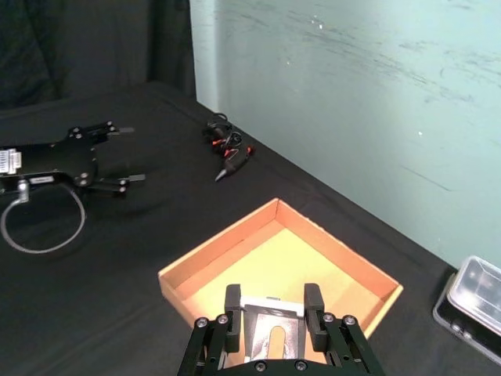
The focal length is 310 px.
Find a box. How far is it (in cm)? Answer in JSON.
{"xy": [272, 252], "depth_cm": 42.8}
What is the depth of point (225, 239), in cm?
40.2
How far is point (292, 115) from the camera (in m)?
0.921
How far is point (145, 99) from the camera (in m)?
0.752
